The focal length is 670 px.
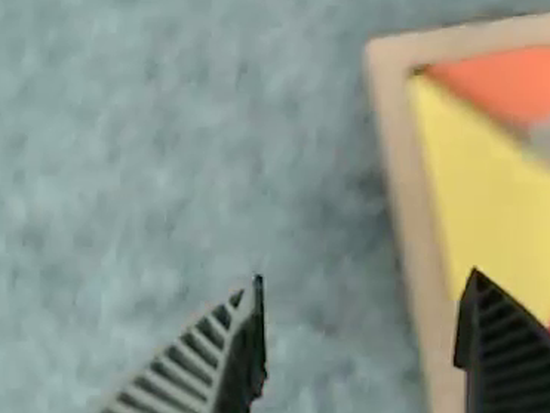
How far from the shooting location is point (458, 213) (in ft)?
0.589

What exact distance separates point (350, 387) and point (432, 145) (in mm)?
71

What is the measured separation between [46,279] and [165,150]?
0.160 ft

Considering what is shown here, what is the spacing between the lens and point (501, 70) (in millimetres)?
185

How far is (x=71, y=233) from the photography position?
7.81 inches

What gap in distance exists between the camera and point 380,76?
7.42 inches

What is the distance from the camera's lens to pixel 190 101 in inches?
7.94

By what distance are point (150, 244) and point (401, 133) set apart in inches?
3.07

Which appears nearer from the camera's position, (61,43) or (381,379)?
(381,379)

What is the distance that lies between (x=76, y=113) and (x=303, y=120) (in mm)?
67

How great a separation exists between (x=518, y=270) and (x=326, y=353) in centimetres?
5.8

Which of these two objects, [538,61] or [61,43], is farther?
[61,43]

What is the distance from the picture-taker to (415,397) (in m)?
0.183

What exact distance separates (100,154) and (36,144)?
19 mm

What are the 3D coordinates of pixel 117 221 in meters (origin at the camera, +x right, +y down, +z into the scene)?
(-0.045, 0.004, 0.198)

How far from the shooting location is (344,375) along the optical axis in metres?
0.186

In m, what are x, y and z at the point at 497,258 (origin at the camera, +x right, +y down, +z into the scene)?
(0.060, 0.014, 0.177)

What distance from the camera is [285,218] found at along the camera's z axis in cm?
19.4

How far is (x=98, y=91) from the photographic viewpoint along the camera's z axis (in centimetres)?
20.5

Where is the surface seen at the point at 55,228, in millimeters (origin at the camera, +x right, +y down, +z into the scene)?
(-62, 6, 199)
